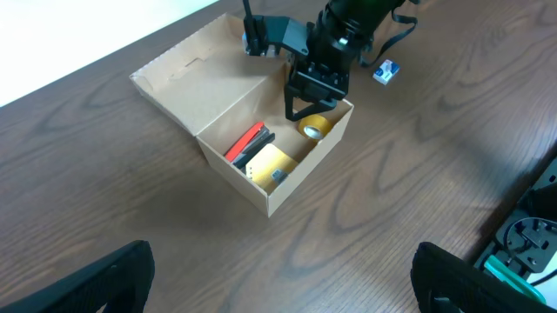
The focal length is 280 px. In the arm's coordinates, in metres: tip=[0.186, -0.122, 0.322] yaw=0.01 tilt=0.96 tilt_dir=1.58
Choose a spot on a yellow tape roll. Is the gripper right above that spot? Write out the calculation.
Yellow tape roll: at (314, 127)
Going straight down, the gripper lands at: (275, 298)
Offset right in the picture ≈ 0.058 m
Offset up in the picture ≈ 0.249 m
Picture right, in the arm's axes = (cos(yaw), sin(yaw)) = (cos(0.01), sin(0.01)) = (1.000, 0.010)
Picture up, in the arm's axes = (-sin(yaw), cos(yaw)) = (-0.010, 1.000)
Move = offset right * picture right + offset up * picture up = 0.058 * (1.000, 0.010) + 0.249 * (-0.010, 1.000) = (0.056, 0.250) m
Target = tip + move = (0.186, -0.122) + (0.056, 0.250) = (0.242, 0.128) m
Distance to move = sqrt(0.056^2 + 0.250^2) = 0.256 m
Lined up (within 0.02 m)? 0.256 >= 0.02, so no
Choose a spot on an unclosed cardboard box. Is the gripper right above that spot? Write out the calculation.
Unclosed cardboard box: at (215, 87)
Going straight down, the gripper lands at: (275, 298)
Offset right in the picture ≈ -0.099 m
Offset up in the picture ≈ 0.287 m
Picture right, in the arm's axes = (cos(yaw), sin(yaw)) = (cos(0.01), sin(0.01)) = (1.000, 0.010)
Picture up, in the arm's axes = (-sin(yaw), cos(yaw)) = (-0.010, 1.000)
Move = offset right * picture right + offset up * picture up = -0.099 * (1.000, 0.010) + 0.287 * (-0.010, 1.000) = (-0.102, 0.286) m
Target = tip + move = (0.186, -0.122) + (-0.102, 0.286) = (0.084, 0.164) m
Distance to move = sqrt((-0.102)^2 + 0.286^2) = 0.304 m
Lined up (within 0.02 m)? 0.304 >= 0.02, so no
